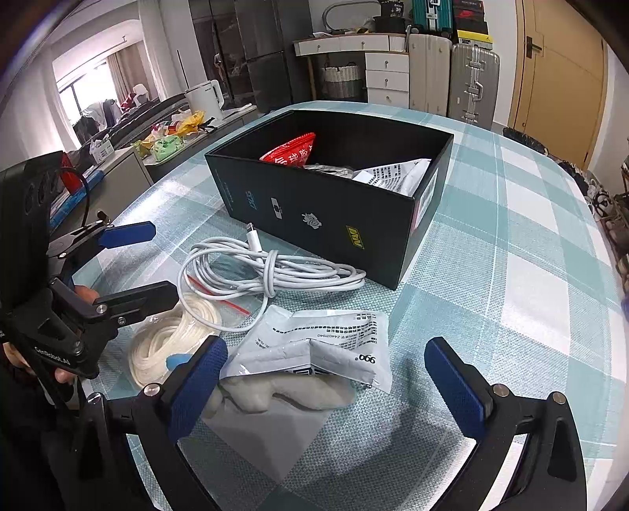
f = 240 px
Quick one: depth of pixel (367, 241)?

5.5 inches

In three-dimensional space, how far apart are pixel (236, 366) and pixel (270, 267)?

2.4 inches

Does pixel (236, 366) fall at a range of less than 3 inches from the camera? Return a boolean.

false

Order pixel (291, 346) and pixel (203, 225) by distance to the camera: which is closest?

pixel (291, 346)

